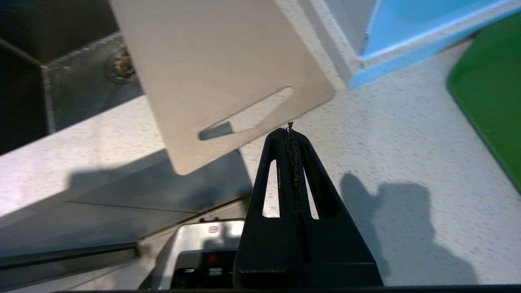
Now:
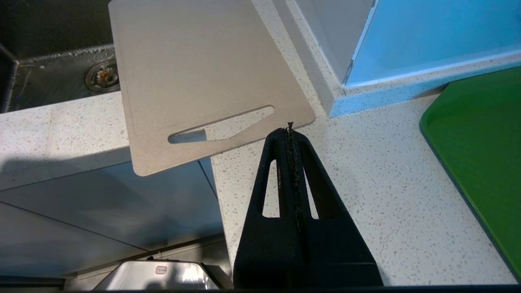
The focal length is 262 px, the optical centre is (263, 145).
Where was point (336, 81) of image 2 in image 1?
[352, 54]
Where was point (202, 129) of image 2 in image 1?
[227, 121]
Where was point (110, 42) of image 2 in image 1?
[119, 30]
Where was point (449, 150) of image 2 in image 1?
[479, 105]
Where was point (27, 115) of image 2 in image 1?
[74, 132]
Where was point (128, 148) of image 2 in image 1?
[165, 150]
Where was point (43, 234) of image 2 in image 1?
[112, 216]
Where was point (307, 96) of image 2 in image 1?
[324, 69]
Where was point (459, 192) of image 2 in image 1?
[489, 150]
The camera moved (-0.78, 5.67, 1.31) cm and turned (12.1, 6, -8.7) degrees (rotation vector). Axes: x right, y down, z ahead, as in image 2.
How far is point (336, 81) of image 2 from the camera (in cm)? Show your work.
Match in image 1: (352, 54)
Lens distortion: small
Without the rotation = (352, 54) rotated by (-12.1, -6, 8.7) degrees = (327, 125)
Shift in y = 125 − 81 = 44 px
Pixels from centre = 125 − 145 = -20 px
Depth = (focal length × move down − pixels from centre × move ahead) ÷ shift = (262 × 5.67 − (-20) × 1.31) ÷ 44 = (1485.54 − (-26.2)) ÷ 44 = 1511.74 ÷ 44 = 34.4 cm
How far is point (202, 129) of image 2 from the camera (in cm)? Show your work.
Match in image 1: (227, 121)
Lens distortion: small
Without the rotation = (227, 121) rotated by (-12.1, -6, 8.7) degrees = (198, 169)
Shift in y = 169 − 129 = 40 px
Pixels from centre = 169 − 145 = 24 px
Depth = (focal length × move down − pixels from centre × move ahead) ÷ shift = (262 × 5.67 − 24 × 1.31) ÷ 40 = (1485.54 − 31.44) ÷ 40 = 1454.1 ÷ 40 = 36.4 cm
